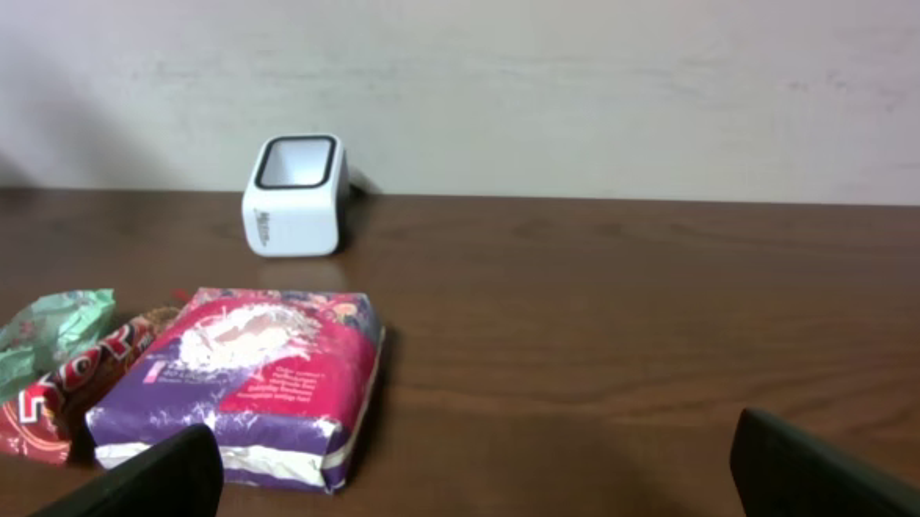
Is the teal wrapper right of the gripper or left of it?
left
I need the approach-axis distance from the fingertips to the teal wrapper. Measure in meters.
0.23 metres
